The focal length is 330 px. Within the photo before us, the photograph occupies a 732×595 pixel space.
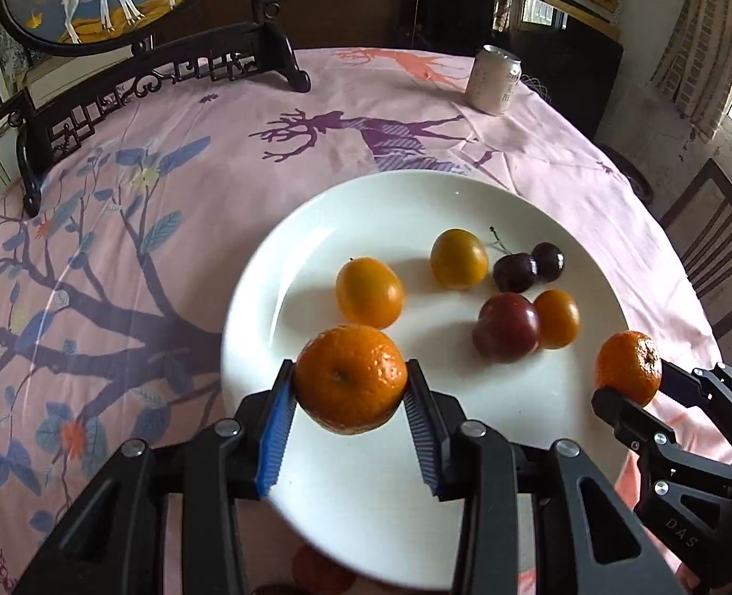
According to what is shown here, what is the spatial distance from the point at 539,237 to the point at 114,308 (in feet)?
1.02

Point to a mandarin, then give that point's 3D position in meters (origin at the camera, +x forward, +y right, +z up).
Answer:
(351, 377), at (0.099, -0.004, -0.025)

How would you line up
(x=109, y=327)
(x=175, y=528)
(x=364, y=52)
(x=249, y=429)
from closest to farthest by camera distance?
(x=249, y=429)
(x=175, y=528)
(x=109, y=327)
(x=364, y=52)

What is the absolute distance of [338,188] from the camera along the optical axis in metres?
0.20

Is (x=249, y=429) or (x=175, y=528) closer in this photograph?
(x=249, y=429)

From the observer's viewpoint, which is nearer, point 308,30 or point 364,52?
point 364,52

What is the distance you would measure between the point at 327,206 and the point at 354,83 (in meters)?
0.29

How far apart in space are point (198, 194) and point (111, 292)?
0.344 ft

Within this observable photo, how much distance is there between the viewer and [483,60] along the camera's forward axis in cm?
31.3

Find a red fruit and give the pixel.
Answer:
(323, 566)

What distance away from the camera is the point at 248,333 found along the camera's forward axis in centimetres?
15.1

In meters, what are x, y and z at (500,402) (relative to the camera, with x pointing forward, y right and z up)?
(0.171, 0.079, -0.062)

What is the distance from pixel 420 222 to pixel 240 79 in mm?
354

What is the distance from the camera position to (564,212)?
271 mm

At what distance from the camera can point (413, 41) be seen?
814 millimetres

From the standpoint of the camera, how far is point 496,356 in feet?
0.55

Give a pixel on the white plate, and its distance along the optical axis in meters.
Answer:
[317, 203], 0.191 meters

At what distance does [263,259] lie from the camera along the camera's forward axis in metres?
0.17

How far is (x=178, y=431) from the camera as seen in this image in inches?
5.71

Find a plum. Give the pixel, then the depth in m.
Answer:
(506, 326), 0.158 m

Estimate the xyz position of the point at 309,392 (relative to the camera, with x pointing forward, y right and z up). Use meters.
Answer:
(0.100, -0.018, -0.030)
